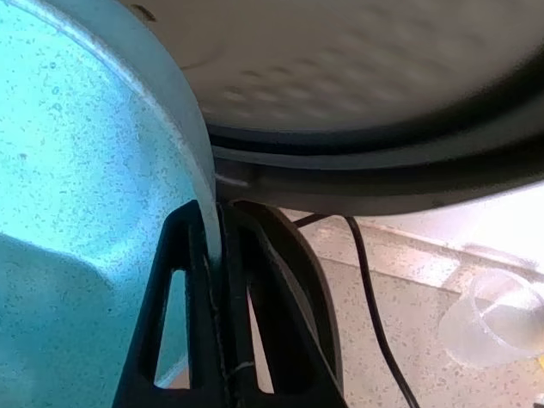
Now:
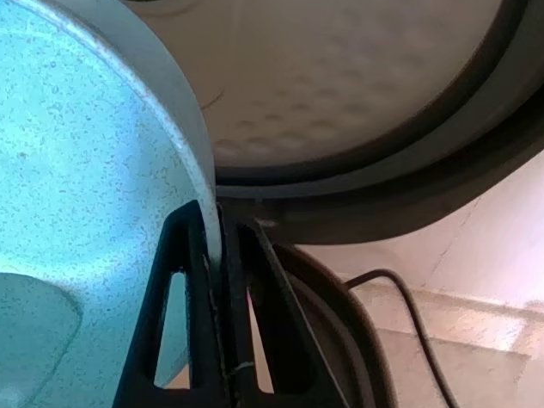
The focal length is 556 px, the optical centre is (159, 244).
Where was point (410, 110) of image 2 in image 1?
[417, 110]
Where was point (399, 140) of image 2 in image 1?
[396, 134]
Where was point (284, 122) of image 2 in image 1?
[277, 95]
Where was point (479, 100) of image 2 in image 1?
[496, 122]
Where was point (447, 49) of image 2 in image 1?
[476, 65]
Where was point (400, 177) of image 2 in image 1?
[388, 167]
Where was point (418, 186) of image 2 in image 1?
[405, 180]
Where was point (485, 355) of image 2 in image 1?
[417, 290]
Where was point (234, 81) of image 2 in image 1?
[229, 48]
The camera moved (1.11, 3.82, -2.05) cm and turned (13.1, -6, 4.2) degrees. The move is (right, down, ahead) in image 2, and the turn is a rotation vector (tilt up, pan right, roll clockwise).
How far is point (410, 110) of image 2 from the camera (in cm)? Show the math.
Match in image 1: (417, 110)
Lens distortion: small
Without the rotation = (417, 110) rotated by (-13.1, 6, -4.2) degrees = (475, 215)
Disparity in y = 215 - 110 = 105 px
Pixels from centre = 215 - 244 = -29 px
Depth = (focal length * move down - pixels from centre * move ahead) / disparity = (556 * 3.82 - (-29) * (-2.05)) / 105 = (2123.92 - 59.45) / 105 = 2064.47 / 105 = 19.7 cm
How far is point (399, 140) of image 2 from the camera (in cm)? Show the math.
Match in image 1: (396, 134)
Lens distortion: small
Without the rotation = (396, 134) rotated by (-13.1, 6, -4.2) degrees = (458, 241)
Disparity in y = 241 - 140 = 101 px
Pixels from centre = 241 - 244 = -3 px
Depth = (focal length * move down - pixels from centre * move ahead) / disparity = (556 * 3.82 - (-3) * (-2.05)) / 101 = (2123.92 - 6.15) / 101 = 2117.77 / 101 = 21.0 cm
